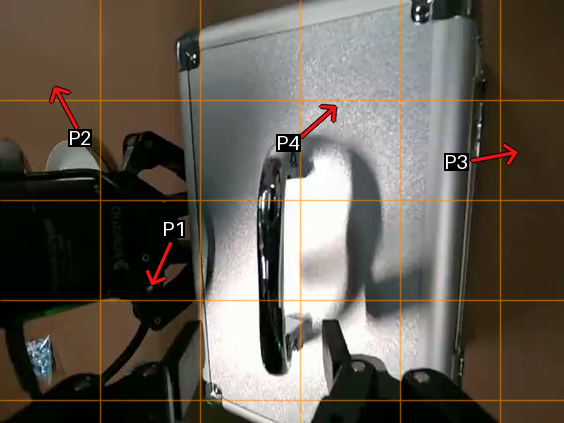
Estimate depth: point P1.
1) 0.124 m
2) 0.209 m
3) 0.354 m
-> 2
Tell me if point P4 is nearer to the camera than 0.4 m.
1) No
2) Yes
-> 2
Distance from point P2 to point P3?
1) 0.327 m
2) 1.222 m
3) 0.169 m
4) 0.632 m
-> 4
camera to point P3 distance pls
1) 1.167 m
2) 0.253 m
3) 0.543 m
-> 2
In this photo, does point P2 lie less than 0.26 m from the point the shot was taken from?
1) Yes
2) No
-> 2
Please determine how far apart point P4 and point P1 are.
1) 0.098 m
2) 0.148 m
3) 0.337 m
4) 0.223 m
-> 2
